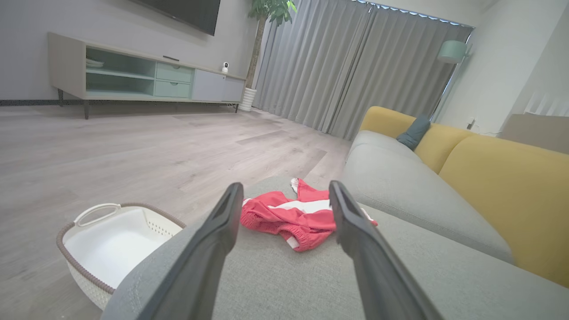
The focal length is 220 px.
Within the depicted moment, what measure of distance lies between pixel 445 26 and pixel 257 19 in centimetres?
277.2

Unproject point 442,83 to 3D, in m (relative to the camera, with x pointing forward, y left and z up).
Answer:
(3.196, -2.376, 1.296)

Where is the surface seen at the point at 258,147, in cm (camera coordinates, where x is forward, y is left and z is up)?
(197.8, 24.1, 19.8)

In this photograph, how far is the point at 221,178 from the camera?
1.26 m

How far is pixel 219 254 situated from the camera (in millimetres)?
74

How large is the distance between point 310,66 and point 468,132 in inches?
111.16

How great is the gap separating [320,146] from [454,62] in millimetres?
2088

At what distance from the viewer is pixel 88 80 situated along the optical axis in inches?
59.42

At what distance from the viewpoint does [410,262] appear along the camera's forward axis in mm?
365

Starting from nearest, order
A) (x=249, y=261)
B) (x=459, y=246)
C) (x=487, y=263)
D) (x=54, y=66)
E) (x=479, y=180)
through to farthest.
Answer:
(x=249, y=261), (x=487, y=263), (x=459, y=246), (x=479, y=180), (x=54, y=66)

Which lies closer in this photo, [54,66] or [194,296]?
[194,296]

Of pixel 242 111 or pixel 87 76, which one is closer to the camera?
pixel 87 76

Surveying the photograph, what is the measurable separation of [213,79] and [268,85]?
1766 mm

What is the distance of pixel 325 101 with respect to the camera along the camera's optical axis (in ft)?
12.46

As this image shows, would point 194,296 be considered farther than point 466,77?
No

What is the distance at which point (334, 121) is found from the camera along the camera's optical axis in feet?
12.59

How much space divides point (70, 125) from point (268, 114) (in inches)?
117.23

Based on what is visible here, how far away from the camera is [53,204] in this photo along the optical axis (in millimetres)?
742

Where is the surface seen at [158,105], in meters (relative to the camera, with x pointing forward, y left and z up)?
(2.378, 1.397, 0.715)

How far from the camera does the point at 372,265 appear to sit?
0.210ft

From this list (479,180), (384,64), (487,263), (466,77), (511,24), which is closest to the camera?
(487,263)

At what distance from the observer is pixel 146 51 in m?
2.01

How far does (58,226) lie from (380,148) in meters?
1.77
